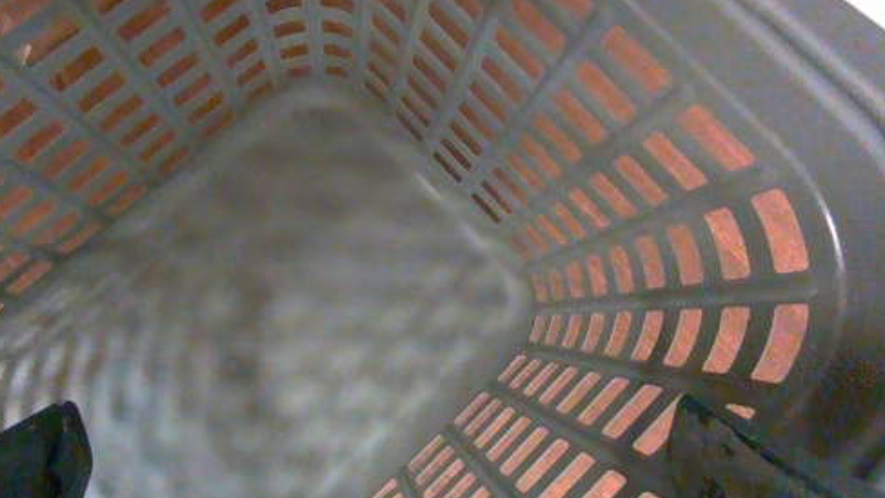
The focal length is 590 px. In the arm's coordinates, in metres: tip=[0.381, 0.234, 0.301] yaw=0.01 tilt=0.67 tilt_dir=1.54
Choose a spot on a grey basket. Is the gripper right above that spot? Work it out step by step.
Grey basket: at (675, 129)
Going straight down, the gripper lands at: (366, 372)
Gap right in the picture ≈ 0.099 m
Gap up in the picture ≈ 0.085 m
Picture right, in the arm's axes = (cos(yaw), sin(yaw)) = (cos(0.01), sin(0.01)) = (1.000, 0.010)
Picture up, in the arm's axes = (-sin(yaw), cos(yaw)) = (-0.010, 1.000)
Move = gap right · picture right + gap up · picture up = 0.099 · (1.000, 0.010) + 0.085 · (-0.010, 1.000) = (0.098, 0.086) m
New position = tip + move = (0.381, 0.234) + (0.098, 0.086) = (0.479, 0.320) m
Distance to move = √(0.098² + 0.086²) = 0.130 m
Lined up (within 0.02 m)? 0.130 ≥ 0.02, so no
